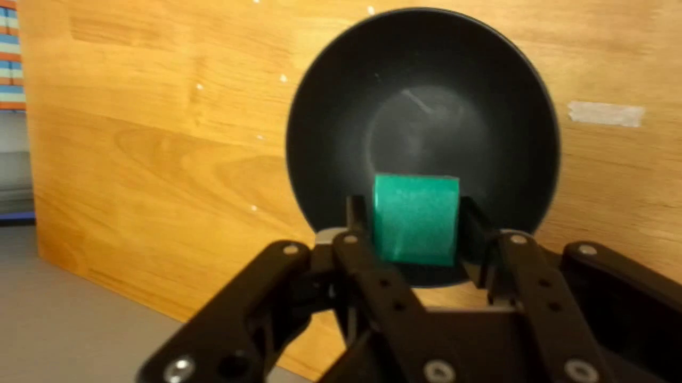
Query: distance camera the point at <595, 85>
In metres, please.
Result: About 0.246 m.
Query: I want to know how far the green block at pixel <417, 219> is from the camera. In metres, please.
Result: About 0.149 m.
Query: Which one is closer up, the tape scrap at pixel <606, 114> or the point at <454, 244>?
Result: The point at <454, 244>.
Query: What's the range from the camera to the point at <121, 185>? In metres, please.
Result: About 0.445 m.
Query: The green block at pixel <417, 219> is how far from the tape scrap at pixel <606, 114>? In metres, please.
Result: About 0.178 m.
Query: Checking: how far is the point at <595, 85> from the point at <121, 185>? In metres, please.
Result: About 0.460 m.
